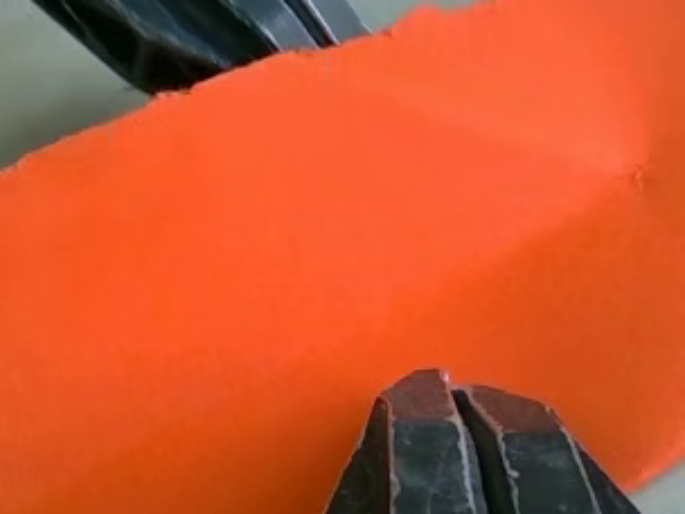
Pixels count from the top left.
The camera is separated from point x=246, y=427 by 10 cm.
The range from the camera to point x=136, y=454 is 10 cm.
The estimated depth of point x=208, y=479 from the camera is 10 cm.
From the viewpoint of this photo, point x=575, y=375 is 11 cm away.
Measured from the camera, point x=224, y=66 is 12 cm away.
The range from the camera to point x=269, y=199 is 12 cm.
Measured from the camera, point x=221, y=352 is 11 cm away.
